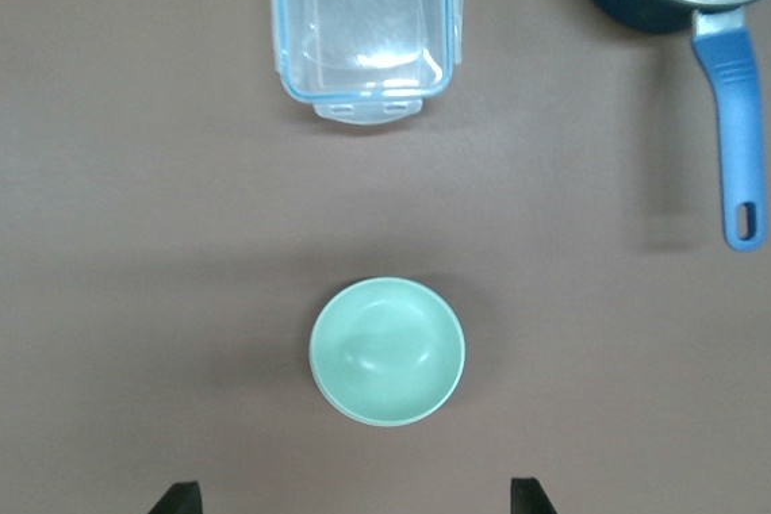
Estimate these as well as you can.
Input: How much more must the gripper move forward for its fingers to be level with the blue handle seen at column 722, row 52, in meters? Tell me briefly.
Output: 0.234 meters forward.
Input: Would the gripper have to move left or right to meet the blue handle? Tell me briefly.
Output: Right, judging by the image.
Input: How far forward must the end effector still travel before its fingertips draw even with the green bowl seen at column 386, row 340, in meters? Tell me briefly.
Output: Approximately 0.333 meters.
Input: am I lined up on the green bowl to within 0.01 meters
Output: No.
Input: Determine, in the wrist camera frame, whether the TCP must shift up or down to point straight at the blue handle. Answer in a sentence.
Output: Camera frame says up.
